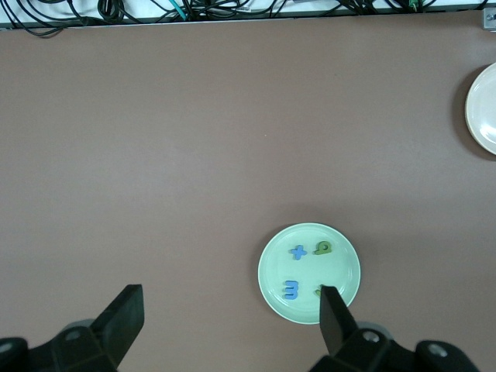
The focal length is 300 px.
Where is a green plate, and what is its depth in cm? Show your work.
Position in the image: (291, 273)
Opposite edges: (264, 297), (352, 246)
Size in the image = sqrt((352 - 264)**2 + (297 - 246)**2) = 102 px
Physical size ~ 20.0 cm
Distance = focal length * physical size / size in the image = 300 * 20.0 / 102 = 58.8 cm
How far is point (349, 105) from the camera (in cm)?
61.5
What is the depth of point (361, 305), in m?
0.613
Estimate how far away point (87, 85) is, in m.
0.621
